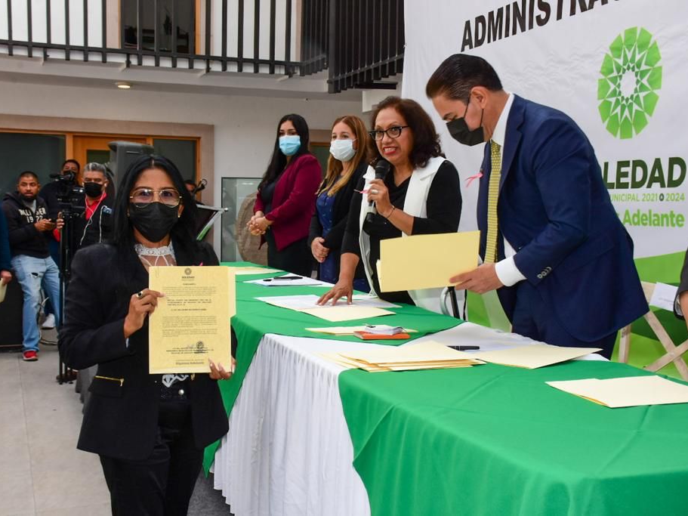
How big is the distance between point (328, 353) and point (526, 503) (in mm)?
944

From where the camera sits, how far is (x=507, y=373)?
1.77 m

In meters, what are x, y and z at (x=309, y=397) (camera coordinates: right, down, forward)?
(-0.10, 0.38, 1.99)

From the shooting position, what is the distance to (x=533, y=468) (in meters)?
1.13

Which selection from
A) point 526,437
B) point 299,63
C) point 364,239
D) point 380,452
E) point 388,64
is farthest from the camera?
point 299,63

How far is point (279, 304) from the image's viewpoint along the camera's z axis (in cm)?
288

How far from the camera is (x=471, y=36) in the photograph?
4.85 m

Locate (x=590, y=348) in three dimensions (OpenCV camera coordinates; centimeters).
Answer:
(70, 26, 205)

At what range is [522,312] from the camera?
2.33 metres

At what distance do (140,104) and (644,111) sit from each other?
7.77 m

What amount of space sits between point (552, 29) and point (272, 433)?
2.91 meters

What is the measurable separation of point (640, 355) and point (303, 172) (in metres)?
2.17

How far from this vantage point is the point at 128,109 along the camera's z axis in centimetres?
981

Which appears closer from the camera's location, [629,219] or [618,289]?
[618,289]

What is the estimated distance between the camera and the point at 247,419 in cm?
250

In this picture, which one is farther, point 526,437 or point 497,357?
point 497,357

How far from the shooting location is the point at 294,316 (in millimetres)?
2621

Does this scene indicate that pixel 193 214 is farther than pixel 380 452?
Yes

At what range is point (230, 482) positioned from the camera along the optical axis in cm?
266

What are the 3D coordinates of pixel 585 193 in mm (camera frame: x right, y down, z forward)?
(701, -188, 2110)

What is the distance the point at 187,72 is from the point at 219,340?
7639 millimetres

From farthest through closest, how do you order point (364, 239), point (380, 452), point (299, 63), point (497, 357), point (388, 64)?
point (299, 63)
point (388, 64)
point (364, 239)
point (497, 357)
point (380, 452)

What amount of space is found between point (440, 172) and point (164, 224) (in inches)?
53.3
